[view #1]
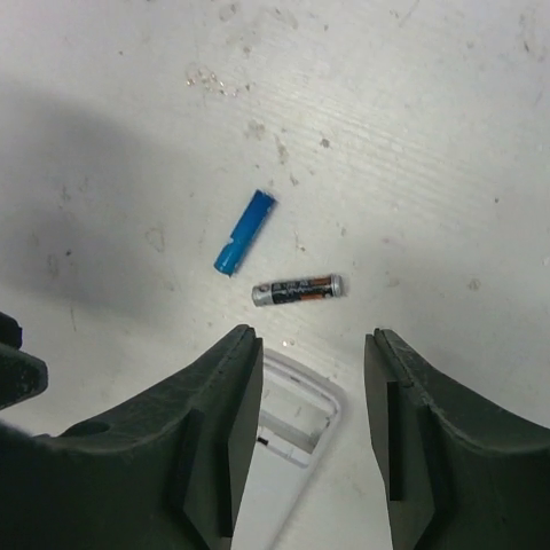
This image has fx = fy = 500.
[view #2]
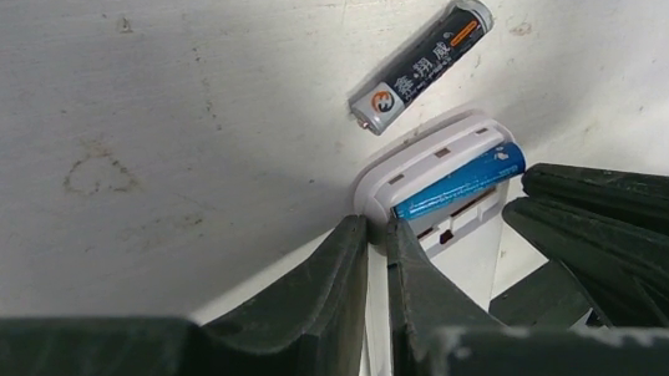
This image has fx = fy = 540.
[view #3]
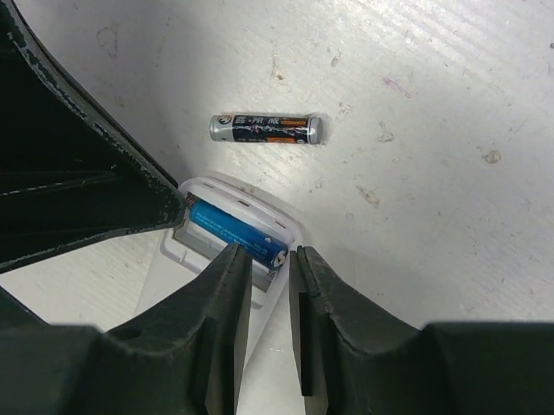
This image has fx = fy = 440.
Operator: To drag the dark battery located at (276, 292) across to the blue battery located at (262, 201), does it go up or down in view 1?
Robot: Up
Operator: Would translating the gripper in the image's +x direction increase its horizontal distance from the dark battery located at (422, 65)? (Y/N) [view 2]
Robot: N
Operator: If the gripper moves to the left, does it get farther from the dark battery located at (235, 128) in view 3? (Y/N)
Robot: N
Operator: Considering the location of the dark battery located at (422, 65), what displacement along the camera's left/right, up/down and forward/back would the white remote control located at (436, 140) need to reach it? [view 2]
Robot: 0.005m to the left, 0.017m up, 0.026m back
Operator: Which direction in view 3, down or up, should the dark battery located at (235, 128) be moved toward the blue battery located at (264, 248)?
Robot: Down
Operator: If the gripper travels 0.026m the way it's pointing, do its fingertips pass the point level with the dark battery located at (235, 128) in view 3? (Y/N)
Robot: N
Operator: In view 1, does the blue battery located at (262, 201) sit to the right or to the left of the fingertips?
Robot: Left
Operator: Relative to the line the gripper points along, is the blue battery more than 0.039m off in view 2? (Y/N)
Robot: N
